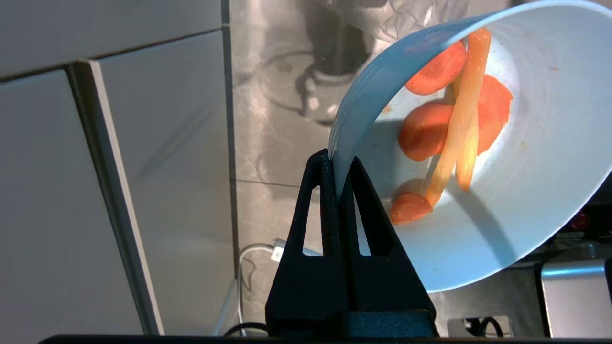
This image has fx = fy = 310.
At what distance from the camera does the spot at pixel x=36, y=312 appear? Its depth is about 22.4 centimeters.
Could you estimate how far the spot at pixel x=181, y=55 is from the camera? Depth: 39.4 centimeters.
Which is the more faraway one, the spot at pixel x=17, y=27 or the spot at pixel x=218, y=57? The spot at pixel x=218, y=57 is further.
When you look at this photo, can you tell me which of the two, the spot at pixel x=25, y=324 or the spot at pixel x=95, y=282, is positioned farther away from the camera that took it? The farther one is the spot at pixel x=95, y=282.
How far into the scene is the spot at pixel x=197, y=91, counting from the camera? Around 46.6 centimeters.
